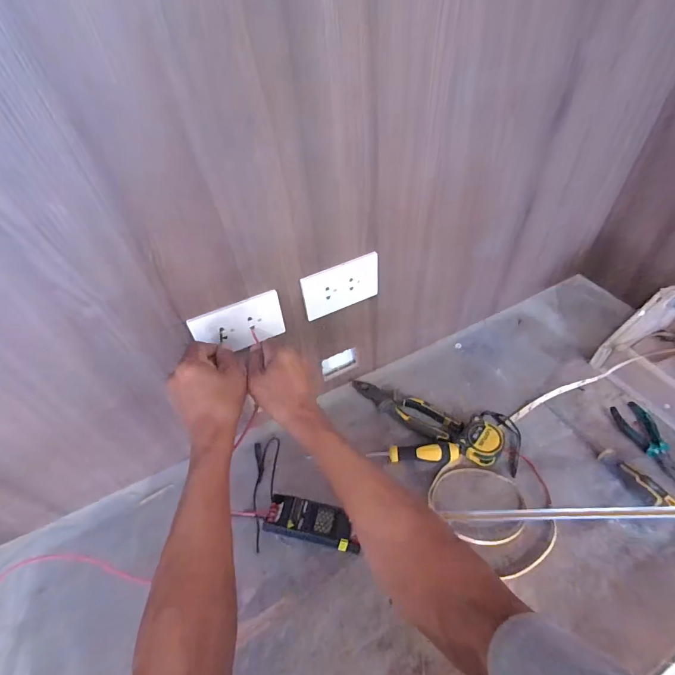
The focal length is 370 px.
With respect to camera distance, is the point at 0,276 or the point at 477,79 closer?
the point at 0,276

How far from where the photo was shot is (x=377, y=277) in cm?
56.6

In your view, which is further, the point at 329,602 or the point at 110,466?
the point at 110,466

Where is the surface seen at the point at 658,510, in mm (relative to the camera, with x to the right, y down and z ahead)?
(383, 206, 446)

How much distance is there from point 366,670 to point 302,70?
670 millimetres

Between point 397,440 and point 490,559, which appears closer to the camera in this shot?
point 490,559

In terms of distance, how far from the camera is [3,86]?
0.895ft

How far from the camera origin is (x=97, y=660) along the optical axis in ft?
1.562

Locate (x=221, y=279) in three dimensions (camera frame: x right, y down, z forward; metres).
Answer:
(-0.141, -0.070, 0.454)

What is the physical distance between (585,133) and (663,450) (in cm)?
50.7

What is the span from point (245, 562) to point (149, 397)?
269mm

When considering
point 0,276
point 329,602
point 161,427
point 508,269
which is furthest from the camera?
point 508,269

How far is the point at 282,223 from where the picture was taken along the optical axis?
1.473 feet

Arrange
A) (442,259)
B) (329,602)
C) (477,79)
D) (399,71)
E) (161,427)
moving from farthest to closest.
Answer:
1. (442,259)
2. (161,427)
3. (329,602)
4. (477,79)
5. (399,71)

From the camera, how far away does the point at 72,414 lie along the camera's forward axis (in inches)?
19.33

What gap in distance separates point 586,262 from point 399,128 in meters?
0.635

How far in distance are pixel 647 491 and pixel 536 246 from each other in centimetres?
44.7

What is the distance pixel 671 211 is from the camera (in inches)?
26.60

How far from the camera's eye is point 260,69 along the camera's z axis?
13.31 inches

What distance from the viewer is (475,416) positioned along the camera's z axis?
628 millimetres

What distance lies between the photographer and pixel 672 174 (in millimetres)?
653

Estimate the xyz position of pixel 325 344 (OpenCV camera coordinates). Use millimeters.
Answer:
(-21, 12, 632)

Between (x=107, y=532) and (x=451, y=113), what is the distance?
0.769 meters
